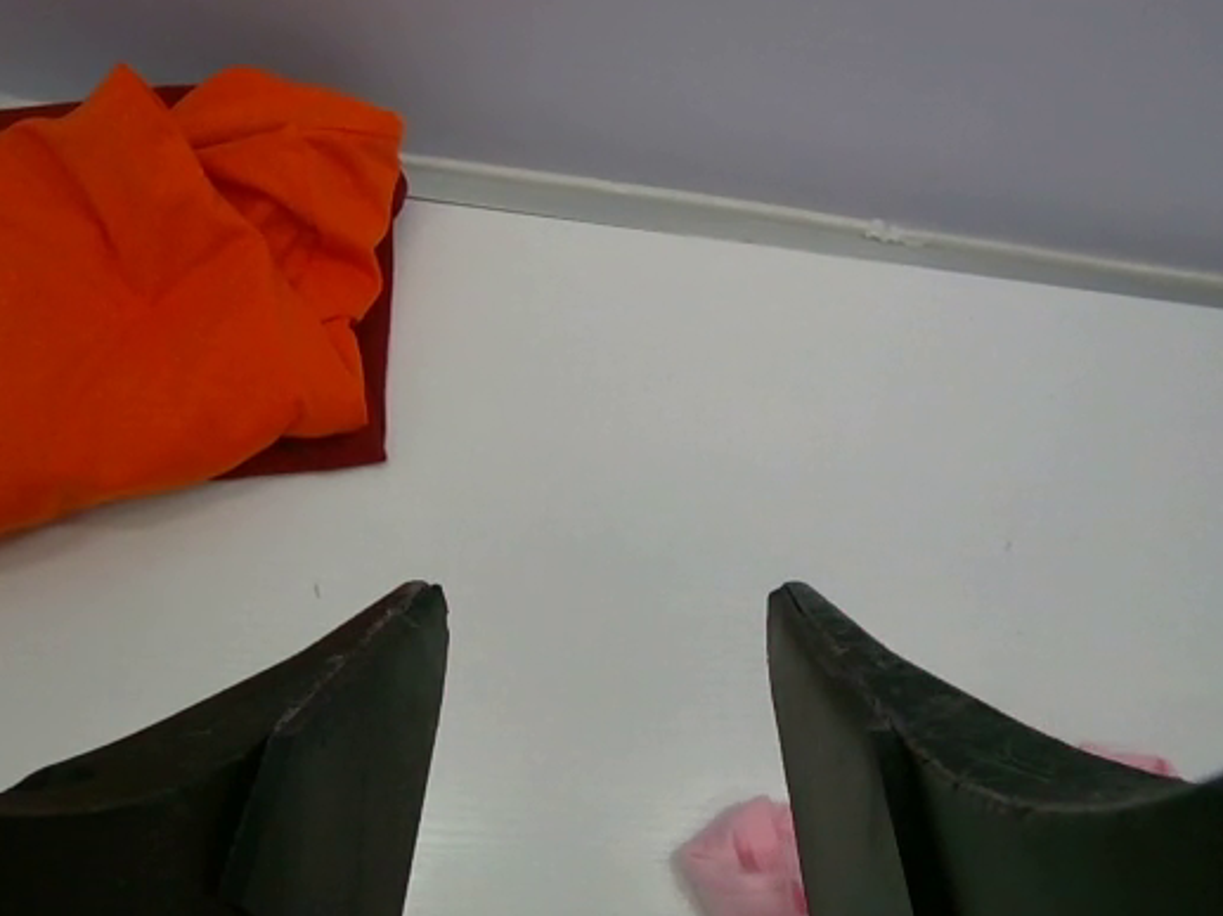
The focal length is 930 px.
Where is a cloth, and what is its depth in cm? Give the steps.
Position in the image: (131, 280)
Endpoints: (72, 113), (181, 485)
Size in pixels = √((181 − 72)² + (485 − 113)²) = 388 px
Physical size ≈ 18.0 cm
Depth = focal length × physical size ÷ size in pixels = 930 × 18.0 ÷ 388 = 43.1 cm
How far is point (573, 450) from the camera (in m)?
0.49
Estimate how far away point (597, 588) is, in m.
0.46
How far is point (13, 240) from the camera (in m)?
0.41
